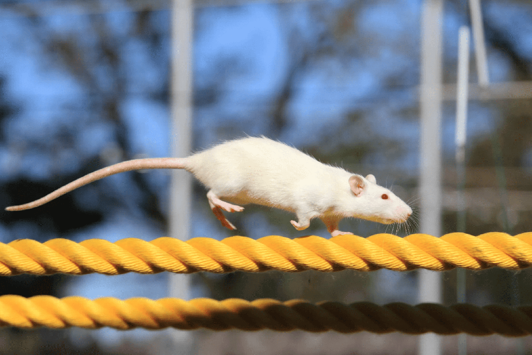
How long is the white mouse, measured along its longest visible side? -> 35.0 centimeters
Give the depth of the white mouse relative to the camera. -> 54.3 centimeters
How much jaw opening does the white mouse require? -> 5.6 centimeters
